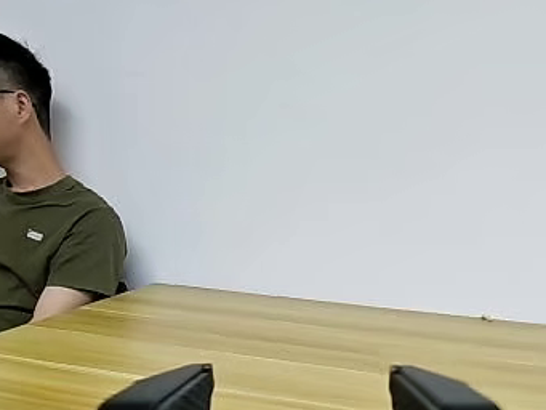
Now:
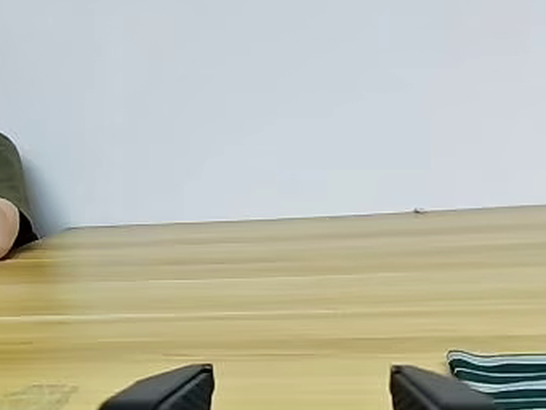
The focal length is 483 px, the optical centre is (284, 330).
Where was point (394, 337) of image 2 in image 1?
out of view
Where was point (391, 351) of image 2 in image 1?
out of view
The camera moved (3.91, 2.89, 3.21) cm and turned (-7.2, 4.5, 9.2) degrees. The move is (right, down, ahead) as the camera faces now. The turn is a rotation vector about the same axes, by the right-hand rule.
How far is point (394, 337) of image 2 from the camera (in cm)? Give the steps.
In image 1: out of view, so can't triangulate
Estimated depth ~ 42.1 cm
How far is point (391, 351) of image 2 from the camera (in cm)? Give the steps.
In image 1: out of view, so can't triangulate
Estimated depth ~ 39.6 cm
